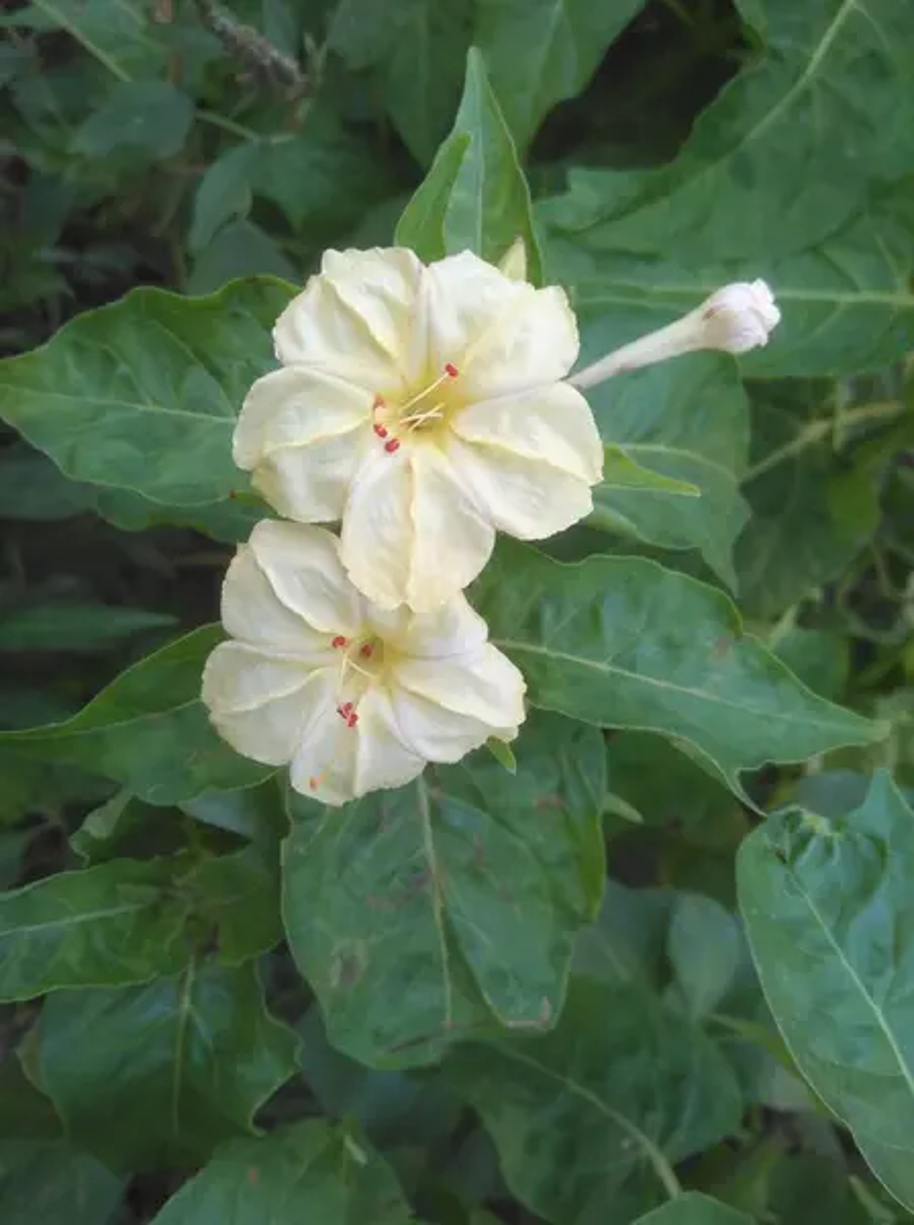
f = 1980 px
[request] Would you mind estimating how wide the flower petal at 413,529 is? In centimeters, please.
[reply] 1.2 cm
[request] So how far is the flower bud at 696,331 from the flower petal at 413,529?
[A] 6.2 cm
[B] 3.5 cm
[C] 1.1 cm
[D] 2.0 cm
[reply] B
